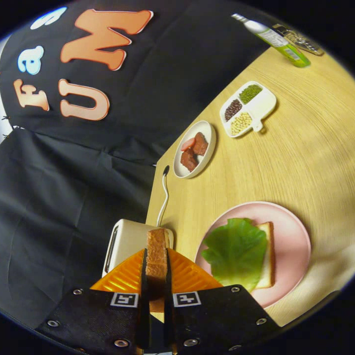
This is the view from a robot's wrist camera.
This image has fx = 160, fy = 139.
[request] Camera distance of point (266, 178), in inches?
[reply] 9.6 in
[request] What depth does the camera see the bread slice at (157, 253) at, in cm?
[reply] 10.9 cm
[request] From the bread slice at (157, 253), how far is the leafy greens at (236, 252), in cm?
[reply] 14.4 cm
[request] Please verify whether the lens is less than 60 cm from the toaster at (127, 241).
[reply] yes
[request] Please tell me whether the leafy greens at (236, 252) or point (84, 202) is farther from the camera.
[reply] point (84, 202)
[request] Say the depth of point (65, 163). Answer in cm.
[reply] 96.4 cm
